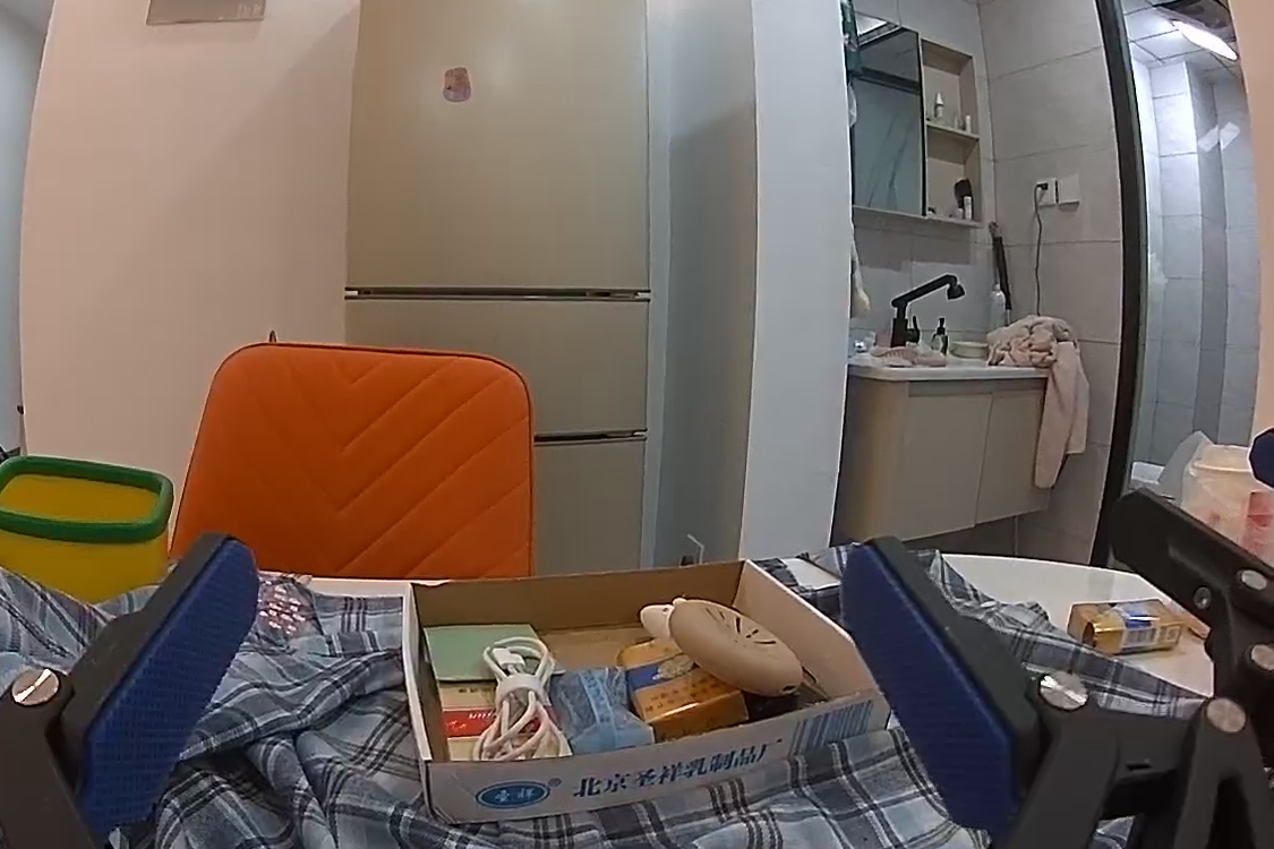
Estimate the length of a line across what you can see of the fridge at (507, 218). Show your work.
True size ≈ 50.8 cm
Edge pixels: (348, 215), (647, 222)
Size in pixels = sqrt((647 - 348)^2 + (222 - 215)^2) = 299 px
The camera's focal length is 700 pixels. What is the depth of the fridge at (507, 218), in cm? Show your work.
Depth = focal length * true size / size in pixels = 700 * 50.8 / 299 = 118.9 cm
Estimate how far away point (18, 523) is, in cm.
32.5
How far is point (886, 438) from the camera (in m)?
1.416
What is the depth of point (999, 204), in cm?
193.8
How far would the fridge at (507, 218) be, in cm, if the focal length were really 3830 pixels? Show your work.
Depth = focal length * true size / size in pixels = 3830 * 50.8 / 299 = 650.7 cm
